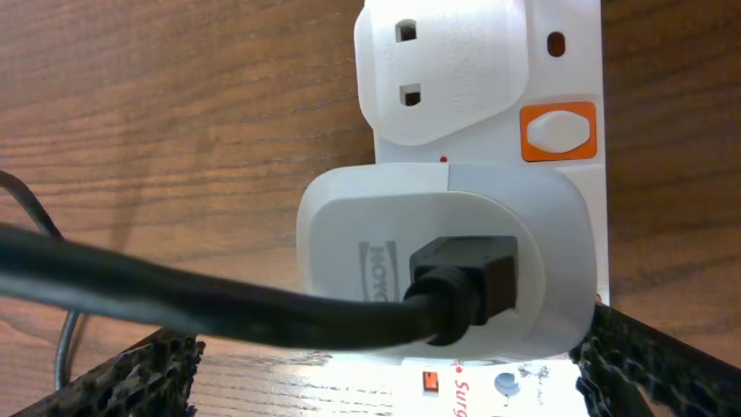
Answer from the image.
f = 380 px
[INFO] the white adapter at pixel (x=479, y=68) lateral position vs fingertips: 0.030 m to the right
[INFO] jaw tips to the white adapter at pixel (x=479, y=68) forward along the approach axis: 0.036 m
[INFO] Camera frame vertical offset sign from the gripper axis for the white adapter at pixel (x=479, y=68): up
